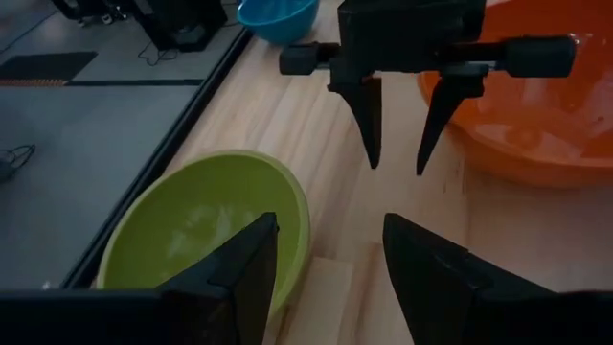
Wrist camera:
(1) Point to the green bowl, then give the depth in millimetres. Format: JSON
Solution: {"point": [200, 230], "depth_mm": 333}
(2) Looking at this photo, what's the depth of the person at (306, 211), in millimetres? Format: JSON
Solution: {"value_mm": null}
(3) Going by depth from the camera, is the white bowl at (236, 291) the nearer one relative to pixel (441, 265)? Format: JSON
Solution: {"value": null}
